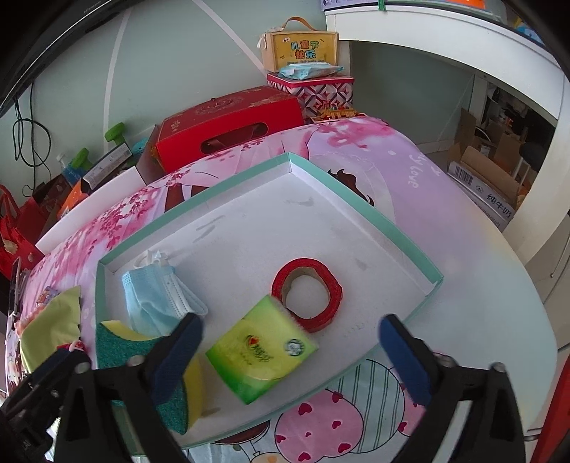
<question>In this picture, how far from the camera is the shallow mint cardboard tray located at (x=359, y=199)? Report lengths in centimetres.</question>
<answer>The shallow mint cardboard tray located at (x=359, y=199) sits 19.7 cm from the camera.</answer>
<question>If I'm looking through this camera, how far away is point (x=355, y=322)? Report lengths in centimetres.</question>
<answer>Along the camera's viewing axis, point (x=355, y=322) is 15.8 cm out.</answer>
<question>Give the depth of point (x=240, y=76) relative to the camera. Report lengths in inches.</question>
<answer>The z-distance from the camera to point (x=240, y=76) is 19.9 in.</answer>
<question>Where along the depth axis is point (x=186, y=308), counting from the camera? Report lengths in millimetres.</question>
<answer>Looking through the camera, point (x=186, y=308) is about 155 mm away.</answer>
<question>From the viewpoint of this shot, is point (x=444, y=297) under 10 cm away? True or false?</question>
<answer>false</answer>
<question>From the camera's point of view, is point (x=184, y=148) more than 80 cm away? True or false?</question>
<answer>false</answer>
